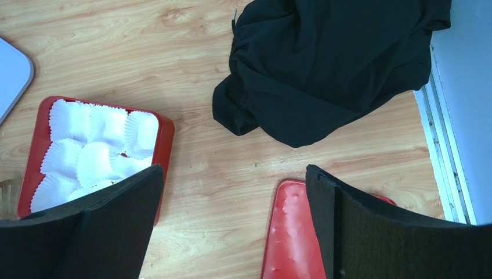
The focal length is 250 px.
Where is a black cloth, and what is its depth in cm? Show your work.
Location: (328, 55)
Endpoints: (231, 73), (429, 73)
Size in pixels = 429 - 231 = 198 px
Physical size: about 30.8 cm
Distance = focal length * physical size / size in pixels = 250 * 30.8 / 198 = 38.9 cm
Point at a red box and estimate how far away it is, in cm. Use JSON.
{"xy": [42, 142], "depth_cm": 37.2}
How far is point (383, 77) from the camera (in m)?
0.36
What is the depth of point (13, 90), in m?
0.41
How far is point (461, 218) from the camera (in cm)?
39.8
